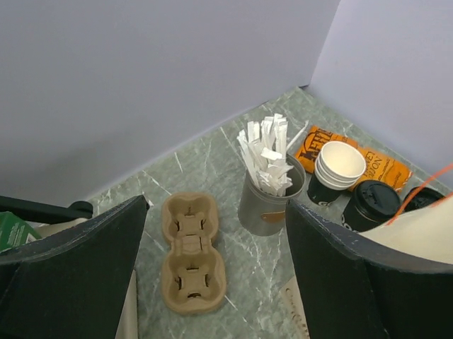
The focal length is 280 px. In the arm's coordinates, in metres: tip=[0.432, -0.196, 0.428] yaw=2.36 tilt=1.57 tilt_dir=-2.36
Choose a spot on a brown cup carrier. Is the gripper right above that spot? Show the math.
Brown cup carrier: pixel (194, 279)
Spot straight below the gripper: (208, 335)
Error right in the image ≈ -0.029 m
Error up in the image ≈ 0.082 m
Image right, in the arm's axes = (cos(yaw), sin(yaw)) = (cos(2.36), sin(2.36)) = (-0.710, 0.704)
Image up, in the arm's axes = (-sin(yaw), cos(yaw)) = (-0.704, -0.710)
Move = error right × image right + error up × image up = -0.029 × (-0.710, 0.704) + 0.082 × (-0.704, -0.710) = (-0.037, -0.079) m
Goal = tip + move = (0.432, -0.196) + (-0.037, -0.079) = (0.395, -0.275) m
Distance to move = √((-0.037)² + (-0.079)²) = 0.087 m
Lined up (within 0.02 m)? 0.087 ≥ 0.02, so no
